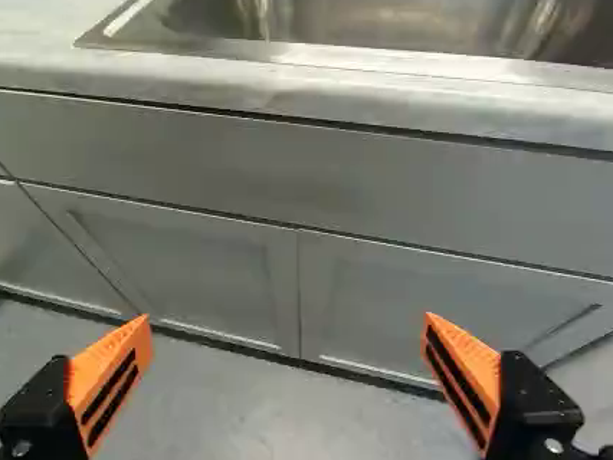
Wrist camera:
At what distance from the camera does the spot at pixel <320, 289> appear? 59.5 centimetres
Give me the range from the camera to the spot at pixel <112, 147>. 40.8 centimetres
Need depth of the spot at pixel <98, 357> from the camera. 13.3 centimetres
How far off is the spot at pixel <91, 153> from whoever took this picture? 42.5 centimetres
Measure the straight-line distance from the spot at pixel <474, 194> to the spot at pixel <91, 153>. 45.1 centimetres
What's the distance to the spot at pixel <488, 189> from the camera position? 35.2 centimetres
